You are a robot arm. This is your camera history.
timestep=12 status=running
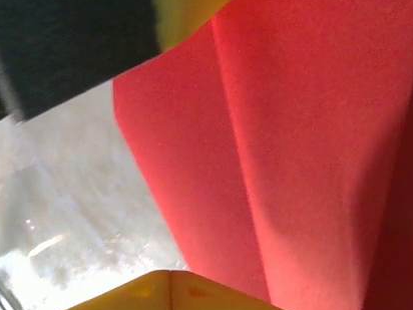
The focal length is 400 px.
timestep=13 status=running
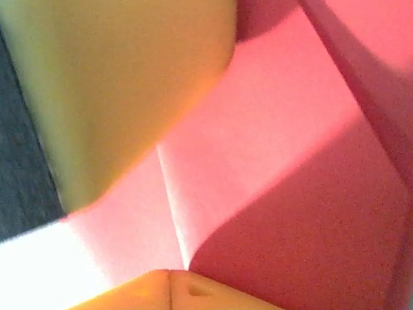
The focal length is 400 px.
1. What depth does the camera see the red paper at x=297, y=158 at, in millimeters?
70
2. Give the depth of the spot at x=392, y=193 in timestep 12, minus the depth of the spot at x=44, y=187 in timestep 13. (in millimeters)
35
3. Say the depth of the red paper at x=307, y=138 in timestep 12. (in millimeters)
95
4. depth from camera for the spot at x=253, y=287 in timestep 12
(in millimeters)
118
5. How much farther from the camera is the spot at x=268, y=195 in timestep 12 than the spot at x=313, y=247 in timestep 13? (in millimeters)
34
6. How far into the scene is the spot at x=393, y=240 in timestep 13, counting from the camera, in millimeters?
64
